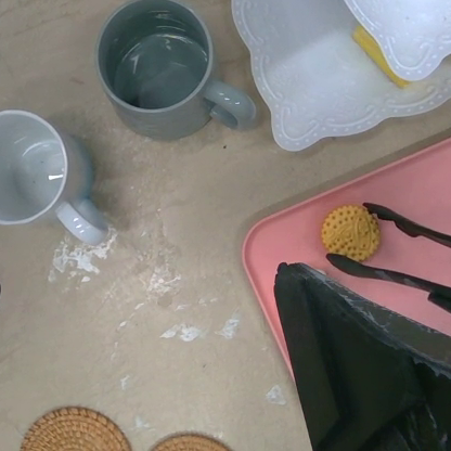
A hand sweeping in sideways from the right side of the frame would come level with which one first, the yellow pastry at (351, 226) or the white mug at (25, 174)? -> The yellow pastry
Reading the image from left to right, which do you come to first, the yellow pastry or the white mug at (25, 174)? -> The white mug
